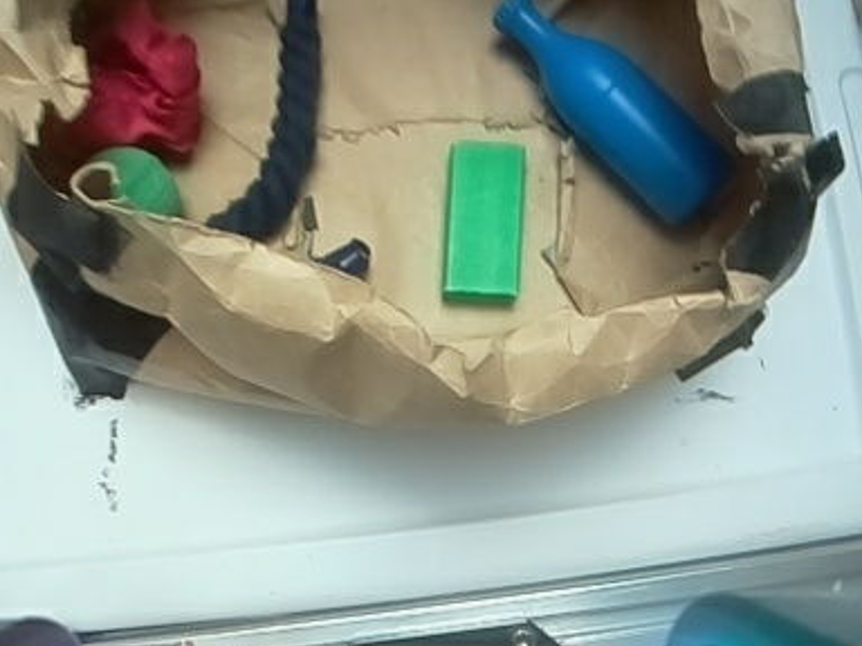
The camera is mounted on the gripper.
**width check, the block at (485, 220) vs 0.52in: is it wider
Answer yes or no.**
Yes.

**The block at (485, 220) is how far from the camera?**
11.3in.

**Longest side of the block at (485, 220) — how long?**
2.5in.

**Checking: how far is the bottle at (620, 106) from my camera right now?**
10.6in.

